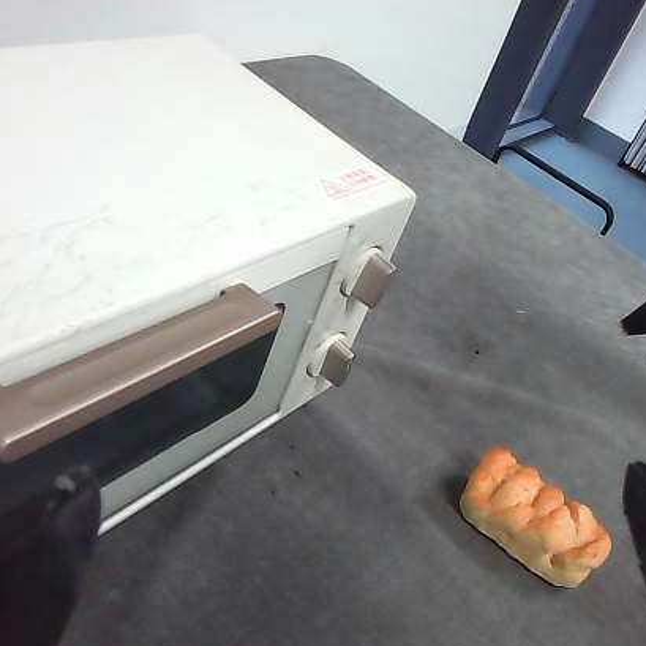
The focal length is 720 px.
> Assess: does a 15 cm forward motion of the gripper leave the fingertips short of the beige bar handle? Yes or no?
No
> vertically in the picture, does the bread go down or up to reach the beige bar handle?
Up
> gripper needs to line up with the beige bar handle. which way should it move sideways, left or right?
Left
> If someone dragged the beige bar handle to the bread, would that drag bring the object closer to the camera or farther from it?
Farther
